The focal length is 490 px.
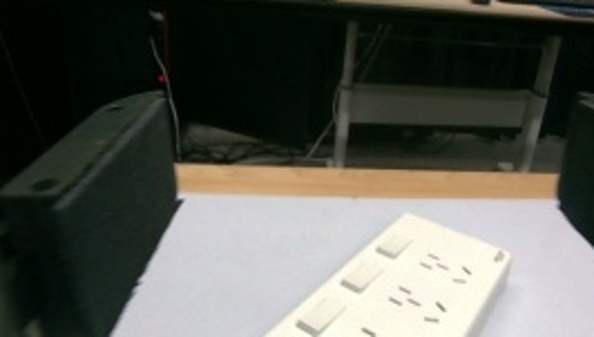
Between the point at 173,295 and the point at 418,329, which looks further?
the point at 173,295

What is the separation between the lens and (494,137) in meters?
2.26

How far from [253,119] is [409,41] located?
2.539ft

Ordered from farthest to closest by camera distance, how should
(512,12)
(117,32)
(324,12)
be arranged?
(117,32)
(512,12)
(324,12)

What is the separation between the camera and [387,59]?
2.14 metres

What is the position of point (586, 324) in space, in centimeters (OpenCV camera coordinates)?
(19.3, 10.4, 31.4)

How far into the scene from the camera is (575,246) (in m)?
0.40

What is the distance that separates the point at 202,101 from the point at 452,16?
1354 millimetres

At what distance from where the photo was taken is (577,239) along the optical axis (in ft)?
1.33

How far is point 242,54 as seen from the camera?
2.06 m

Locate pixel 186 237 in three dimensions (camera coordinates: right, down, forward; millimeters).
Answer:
(-85, 53, 386)

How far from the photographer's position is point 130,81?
4.538 ft

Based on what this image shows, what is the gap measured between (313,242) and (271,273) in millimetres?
50

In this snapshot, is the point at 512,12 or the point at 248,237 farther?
the point at 512,12

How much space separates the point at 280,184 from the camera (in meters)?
0.51

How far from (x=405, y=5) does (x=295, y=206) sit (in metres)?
0.85

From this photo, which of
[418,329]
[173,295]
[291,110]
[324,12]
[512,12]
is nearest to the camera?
[418,329]

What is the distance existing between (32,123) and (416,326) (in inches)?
49.77

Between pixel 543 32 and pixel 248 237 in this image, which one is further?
pixel 543 32

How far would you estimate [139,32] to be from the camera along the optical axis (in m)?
1.34

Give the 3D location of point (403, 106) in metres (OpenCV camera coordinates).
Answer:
(0.416, -0.245, 1.863)

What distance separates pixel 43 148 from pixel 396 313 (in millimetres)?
1264

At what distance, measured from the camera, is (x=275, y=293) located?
13.05 inches
